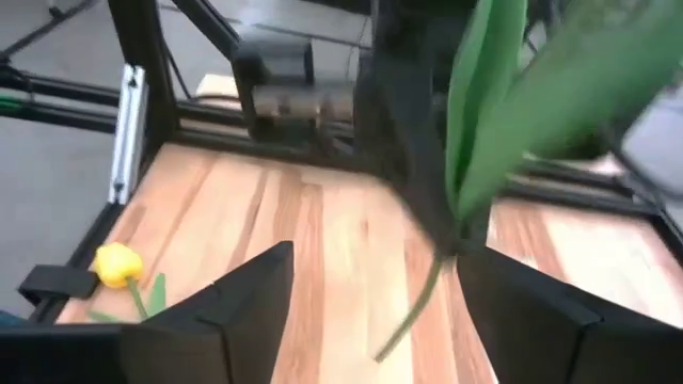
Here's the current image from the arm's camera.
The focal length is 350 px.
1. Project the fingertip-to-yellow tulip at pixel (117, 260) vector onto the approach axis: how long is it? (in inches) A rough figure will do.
7 inches
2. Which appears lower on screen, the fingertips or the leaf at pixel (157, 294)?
the leaf at pixel (157, 294)
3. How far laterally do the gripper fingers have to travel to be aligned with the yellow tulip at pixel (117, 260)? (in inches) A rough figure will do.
left by 8 inches
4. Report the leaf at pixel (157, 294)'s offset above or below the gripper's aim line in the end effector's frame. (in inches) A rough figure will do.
down by 6 inches
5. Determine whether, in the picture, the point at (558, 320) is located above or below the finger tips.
below
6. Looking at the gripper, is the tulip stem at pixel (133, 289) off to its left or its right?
left
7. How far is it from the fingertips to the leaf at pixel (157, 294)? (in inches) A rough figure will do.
11 inches
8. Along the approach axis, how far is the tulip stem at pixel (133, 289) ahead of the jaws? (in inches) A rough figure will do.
7 inches
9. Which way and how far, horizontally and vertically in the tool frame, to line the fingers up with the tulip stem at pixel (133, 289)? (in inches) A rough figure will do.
left by 8 inches / down by 5 inches
